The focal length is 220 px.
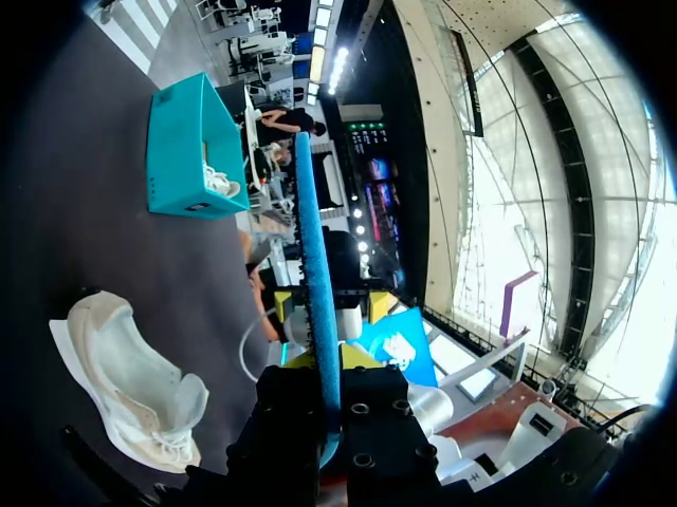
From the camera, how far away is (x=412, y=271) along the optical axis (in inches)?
258.72

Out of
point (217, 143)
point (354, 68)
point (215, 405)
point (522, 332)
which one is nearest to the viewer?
point (215, 405)

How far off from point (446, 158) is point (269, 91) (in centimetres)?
517.4

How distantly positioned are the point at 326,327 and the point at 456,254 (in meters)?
6.379

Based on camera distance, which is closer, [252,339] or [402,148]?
[252,339]

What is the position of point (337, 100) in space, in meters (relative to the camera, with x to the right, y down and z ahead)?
(0.051, -4.988, 5.789)

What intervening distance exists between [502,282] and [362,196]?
447.6 cm

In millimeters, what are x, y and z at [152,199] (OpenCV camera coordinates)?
(-355, -116, 313)

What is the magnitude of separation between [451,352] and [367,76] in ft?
24.709

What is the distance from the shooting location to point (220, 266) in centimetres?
68.1

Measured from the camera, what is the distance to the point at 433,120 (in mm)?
4559

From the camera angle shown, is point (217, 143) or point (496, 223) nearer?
point (217, 143)

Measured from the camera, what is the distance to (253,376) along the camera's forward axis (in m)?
0.674

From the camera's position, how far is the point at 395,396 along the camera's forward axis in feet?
0.227

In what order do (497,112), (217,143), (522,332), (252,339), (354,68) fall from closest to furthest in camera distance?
(217,143) < (252,339) < (522,332) < (497,112) < (354,68)

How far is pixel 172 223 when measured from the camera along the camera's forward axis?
413 millimetres

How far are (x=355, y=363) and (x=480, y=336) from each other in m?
5.510

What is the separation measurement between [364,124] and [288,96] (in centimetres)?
244.7

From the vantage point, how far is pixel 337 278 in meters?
0.313

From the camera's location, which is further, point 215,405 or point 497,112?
point 497,112

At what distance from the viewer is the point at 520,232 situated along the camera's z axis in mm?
3716

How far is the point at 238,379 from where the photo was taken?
561mm

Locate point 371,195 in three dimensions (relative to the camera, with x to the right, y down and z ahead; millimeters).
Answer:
(1031, -1830, 6282)
